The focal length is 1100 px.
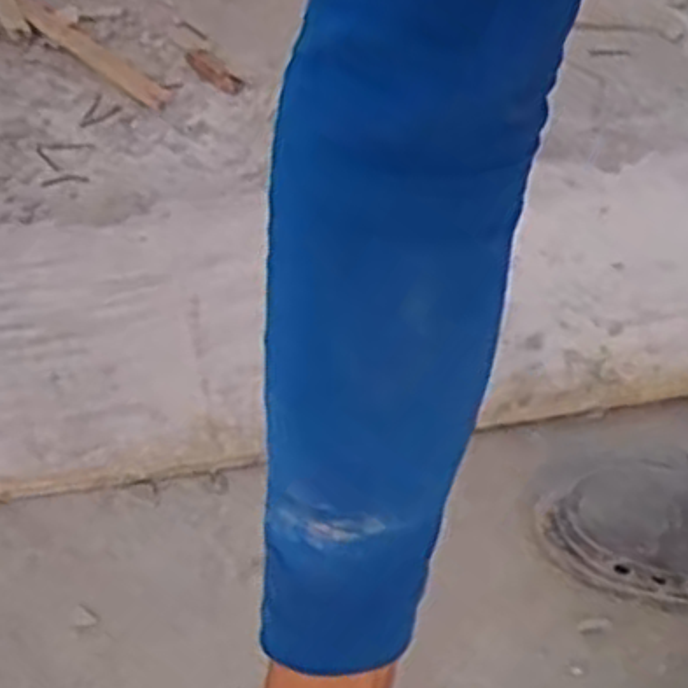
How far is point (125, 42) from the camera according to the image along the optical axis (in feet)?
4.060

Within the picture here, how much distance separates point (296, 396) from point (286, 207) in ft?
0.196

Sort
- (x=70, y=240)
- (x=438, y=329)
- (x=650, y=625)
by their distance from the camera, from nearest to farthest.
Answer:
(x=438, y=329)
(x=650, y=625)
(x=70, y=240)

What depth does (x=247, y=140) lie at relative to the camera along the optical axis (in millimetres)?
1110

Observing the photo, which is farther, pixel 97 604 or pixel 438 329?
pixel 97 604

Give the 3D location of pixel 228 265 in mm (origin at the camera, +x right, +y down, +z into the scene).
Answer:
(-97, -65, 932)

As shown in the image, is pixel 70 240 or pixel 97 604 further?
pixel 70 240

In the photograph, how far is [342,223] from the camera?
328mm

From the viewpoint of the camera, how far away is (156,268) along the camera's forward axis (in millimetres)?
935

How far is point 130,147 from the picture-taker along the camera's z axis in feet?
3.617

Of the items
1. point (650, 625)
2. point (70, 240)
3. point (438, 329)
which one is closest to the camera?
point (438, 329)

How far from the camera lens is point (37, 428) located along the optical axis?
2.643 feet

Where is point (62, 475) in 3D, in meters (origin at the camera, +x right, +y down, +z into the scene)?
(-0.200, 0.094, 0.782)

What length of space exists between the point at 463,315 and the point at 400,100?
79 mm

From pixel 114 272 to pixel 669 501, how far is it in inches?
19.02

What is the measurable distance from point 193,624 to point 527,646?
0.219 metres

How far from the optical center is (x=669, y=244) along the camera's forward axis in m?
0.965

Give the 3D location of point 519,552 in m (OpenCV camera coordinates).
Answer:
(0.120, 0.143, 0.748)

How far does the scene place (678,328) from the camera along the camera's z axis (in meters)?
0.893

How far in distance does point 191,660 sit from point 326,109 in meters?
0.463

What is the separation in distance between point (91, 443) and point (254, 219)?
0.908ft

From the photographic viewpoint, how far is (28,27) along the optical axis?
47.91 inches
